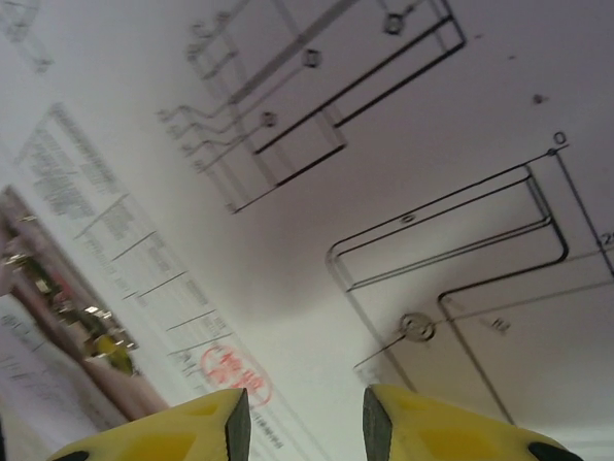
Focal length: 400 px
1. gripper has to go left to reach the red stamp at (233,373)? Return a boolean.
True
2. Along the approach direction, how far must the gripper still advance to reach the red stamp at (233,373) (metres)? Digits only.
0.033
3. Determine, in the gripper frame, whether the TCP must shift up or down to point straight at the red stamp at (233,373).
down
